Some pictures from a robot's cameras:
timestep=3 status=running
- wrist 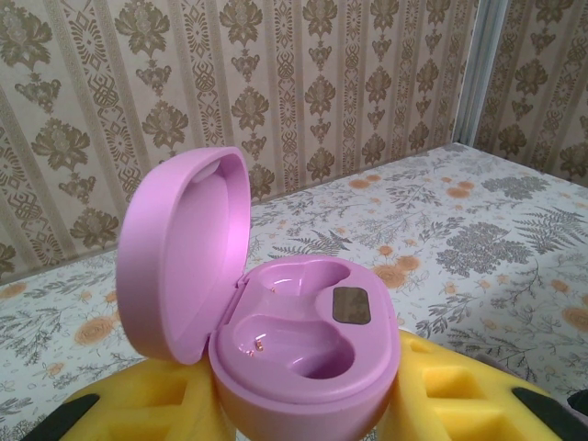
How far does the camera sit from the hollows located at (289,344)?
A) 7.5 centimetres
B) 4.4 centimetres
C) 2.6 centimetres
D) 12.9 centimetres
A

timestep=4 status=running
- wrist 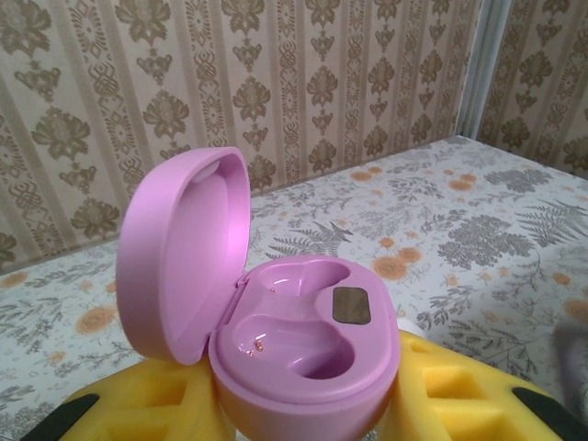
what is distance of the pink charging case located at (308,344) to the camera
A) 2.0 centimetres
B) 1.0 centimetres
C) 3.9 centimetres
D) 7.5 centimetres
D

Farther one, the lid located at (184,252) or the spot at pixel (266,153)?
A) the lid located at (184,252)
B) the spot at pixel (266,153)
B

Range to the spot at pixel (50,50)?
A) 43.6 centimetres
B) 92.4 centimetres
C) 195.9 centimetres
A

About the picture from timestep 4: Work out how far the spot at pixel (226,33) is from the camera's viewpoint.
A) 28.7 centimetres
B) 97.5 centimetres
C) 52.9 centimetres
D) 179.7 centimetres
C

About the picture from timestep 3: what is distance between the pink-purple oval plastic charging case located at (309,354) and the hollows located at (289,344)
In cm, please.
0.5 centimetres

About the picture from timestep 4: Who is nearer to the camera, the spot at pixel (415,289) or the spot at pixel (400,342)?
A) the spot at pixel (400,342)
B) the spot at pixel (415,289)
A

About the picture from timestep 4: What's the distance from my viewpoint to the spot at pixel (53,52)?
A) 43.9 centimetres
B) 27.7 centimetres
A

